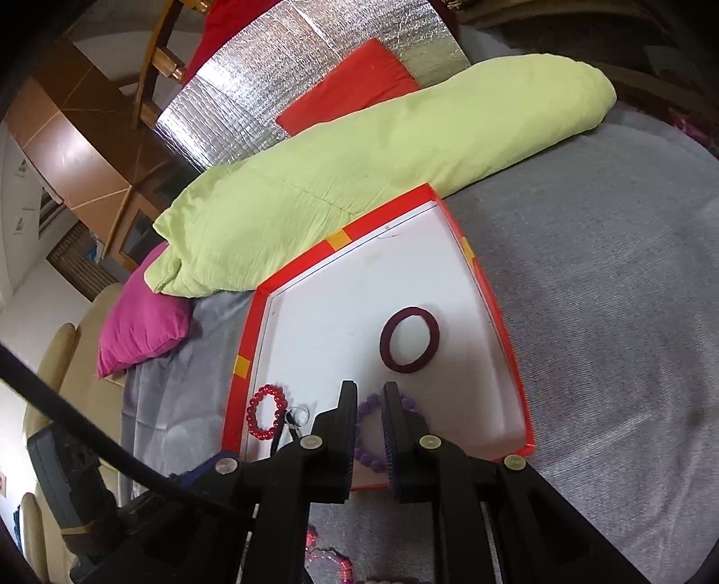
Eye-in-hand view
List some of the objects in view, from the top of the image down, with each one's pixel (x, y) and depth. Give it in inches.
1. light green bolster pillow: [237, 224]; 14.0 in
2. white tray with red border: [316, 324]; 11.2 in
3. pink pillow: [143, 325]; 19.7 in
4. maroon hair tie: [387, 331]; 8.4 in
5. red beaded bracelet: [276, 391]; 10.1 in
6. purple beaded bracelet: [377, 463]; 6.2 in

